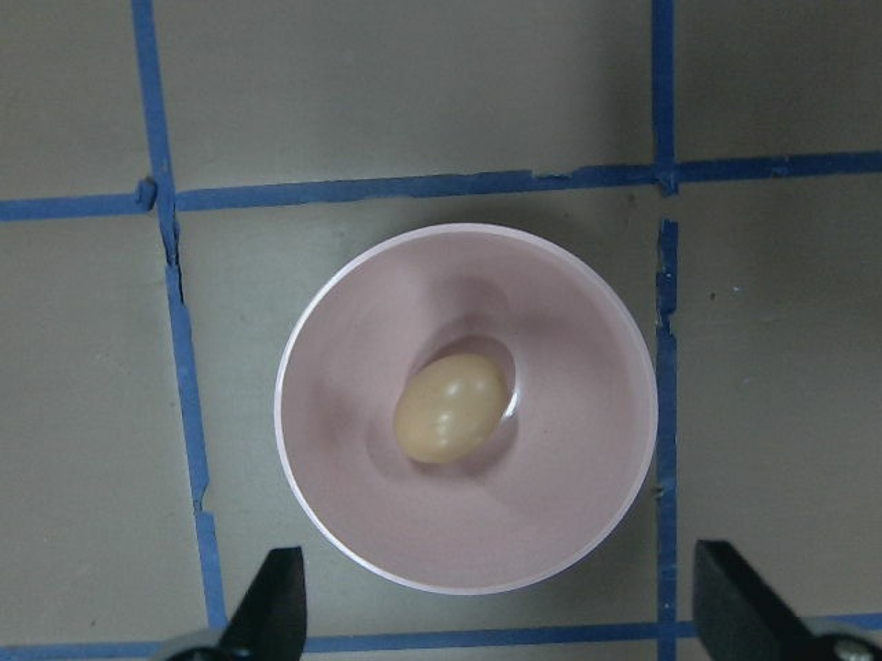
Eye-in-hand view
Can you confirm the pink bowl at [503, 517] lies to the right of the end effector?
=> Yes
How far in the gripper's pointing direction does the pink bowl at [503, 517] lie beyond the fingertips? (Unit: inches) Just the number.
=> 5.3
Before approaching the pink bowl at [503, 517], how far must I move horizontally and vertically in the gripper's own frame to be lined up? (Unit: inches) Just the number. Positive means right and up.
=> (0.6, -1.7)
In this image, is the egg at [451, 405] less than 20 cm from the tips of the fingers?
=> Yes
